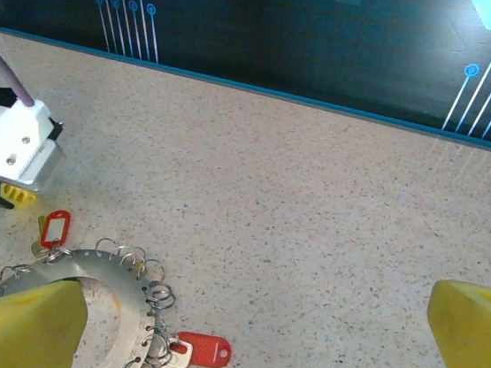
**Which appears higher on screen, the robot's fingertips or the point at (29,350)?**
The robot's fingertips.

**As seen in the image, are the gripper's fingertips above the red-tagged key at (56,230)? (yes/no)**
No.

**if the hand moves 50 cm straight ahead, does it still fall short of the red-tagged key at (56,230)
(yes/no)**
No.

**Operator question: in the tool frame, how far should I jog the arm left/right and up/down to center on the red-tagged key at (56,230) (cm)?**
19.5 cm to the left and 13.2 cm down.

